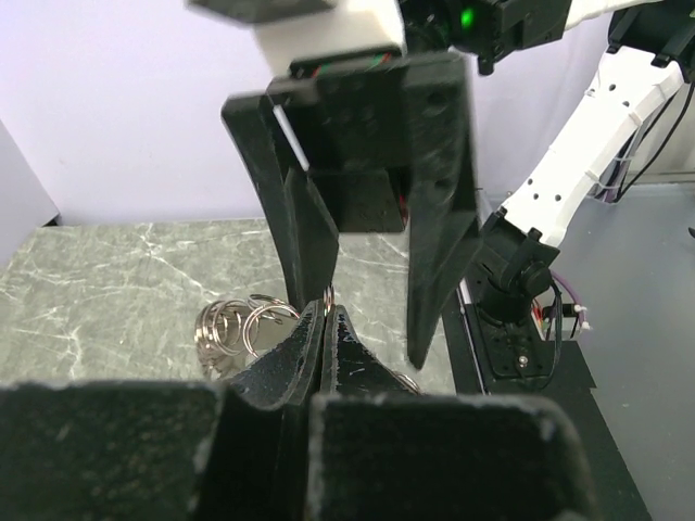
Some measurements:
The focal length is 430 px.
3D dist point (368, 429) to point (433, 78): 0.138 metres
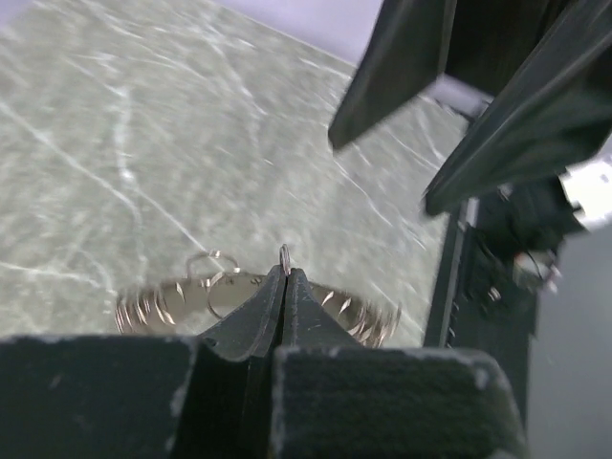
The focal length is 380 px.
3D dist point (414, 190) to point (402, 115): 0.148 metres
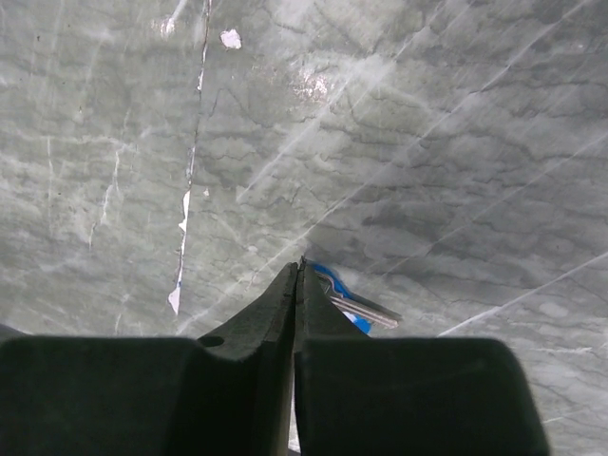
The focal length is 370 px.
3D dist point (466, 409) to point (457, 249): 0.117 metres
